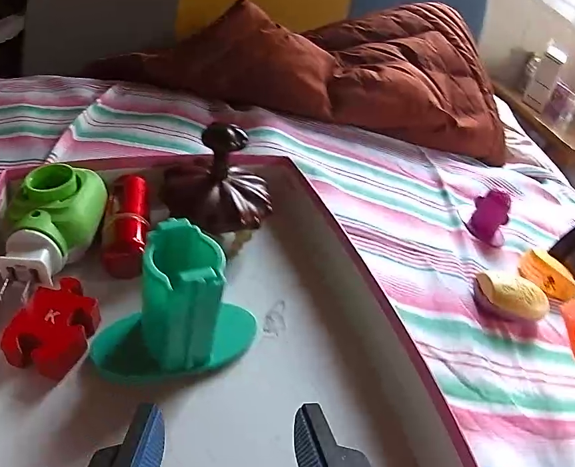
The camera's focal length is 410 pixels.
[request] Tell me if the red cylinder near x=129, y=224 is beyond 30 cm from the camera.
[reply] No.
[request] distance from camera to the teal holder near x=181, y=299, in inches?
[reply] 5.2 in.
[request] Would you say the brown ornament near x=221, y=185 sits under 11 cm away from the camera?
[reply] No.
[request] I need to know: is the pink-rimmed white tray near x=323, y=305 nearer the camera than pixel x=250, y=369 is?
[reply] No.
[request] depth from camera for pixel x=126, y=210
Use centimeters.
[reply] 20.3 cm.
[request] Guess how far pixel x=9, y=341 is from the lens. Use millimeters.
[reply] 135 mm.
